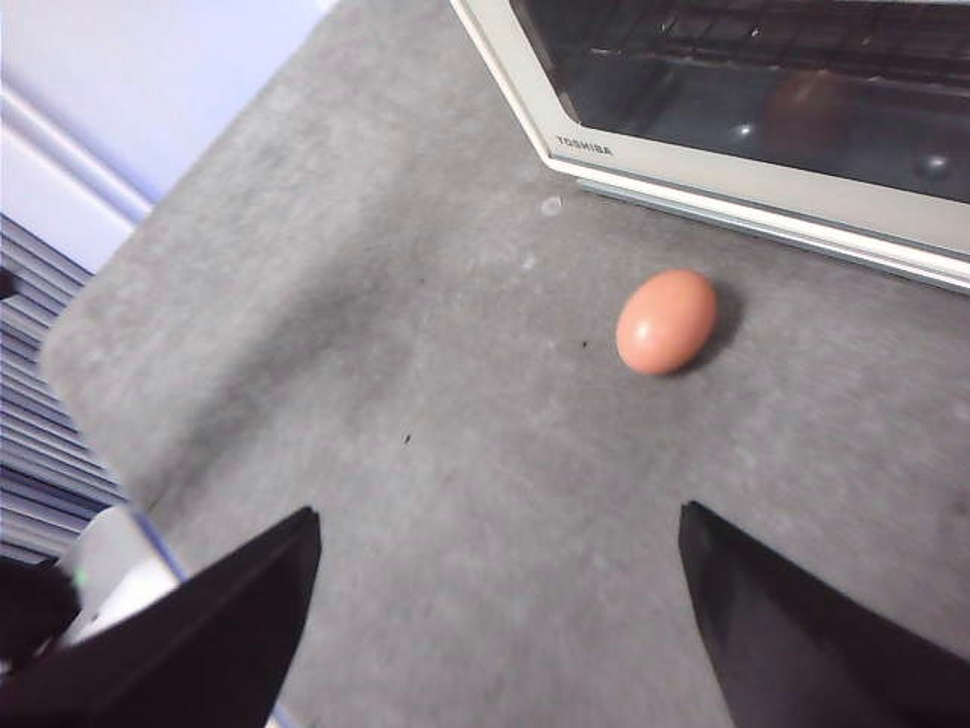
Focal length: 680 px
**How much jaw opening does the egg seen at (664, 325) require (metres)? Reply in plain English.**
Approximately 0.058 m.

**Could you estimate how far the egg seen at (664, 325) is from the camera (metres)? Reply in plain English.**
Depth: 0.337 m.

